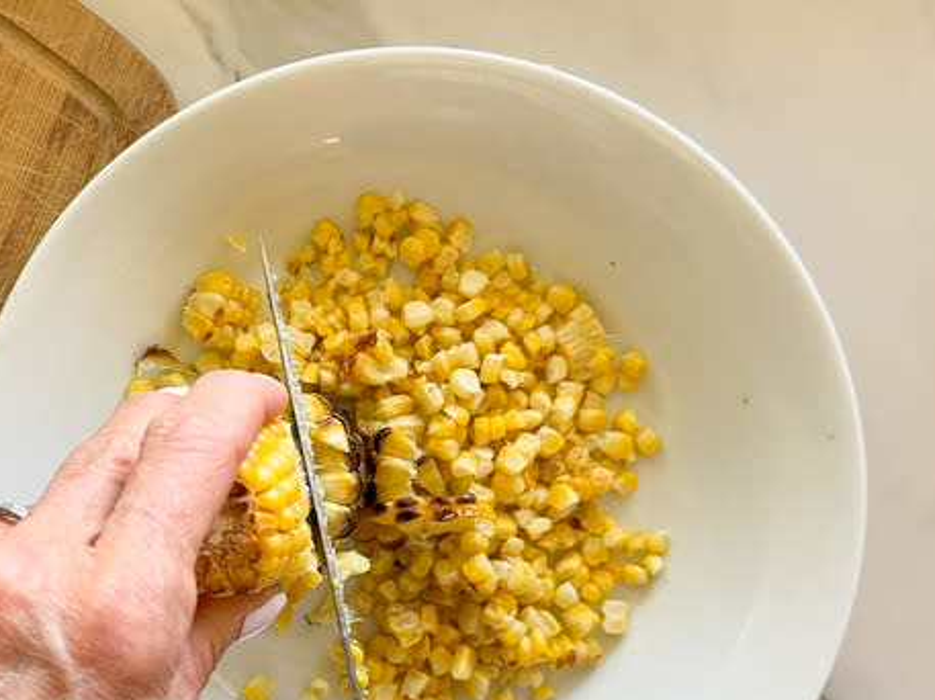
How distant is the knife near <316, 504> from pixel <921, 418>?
My estimate is 20.8 cm.

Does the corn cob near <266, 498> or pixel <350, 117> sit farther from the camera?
The more distant is pixel <350, 117>.

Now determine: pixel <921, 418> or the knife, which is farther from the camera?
Pixel <921, 418> is farther.

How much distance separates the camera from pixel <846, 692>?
It's roughly 60.2 cm from the lens.

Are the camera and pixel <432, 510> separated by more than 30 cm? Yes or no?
Yes.

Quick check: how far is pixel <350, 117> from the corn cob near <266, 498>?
Straight line: 14.9 cm.

